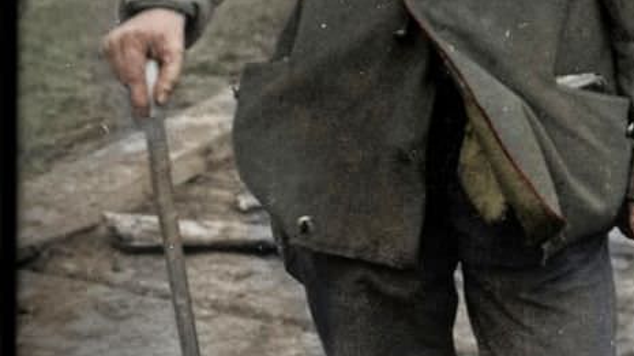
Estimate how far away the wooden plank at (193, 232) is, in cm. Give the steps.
Edges: (107, 233), (272, 234)
Physical span ≈ 31.2 cm
Span in the image = sqrt((272 - 107)^2 + (234 - 233)^2) = 165 px
Focal length ≈ 2150 px
Depth = focal length * physical span / span in the image = 2150 * 31.2 / 165 = 406.5 cm
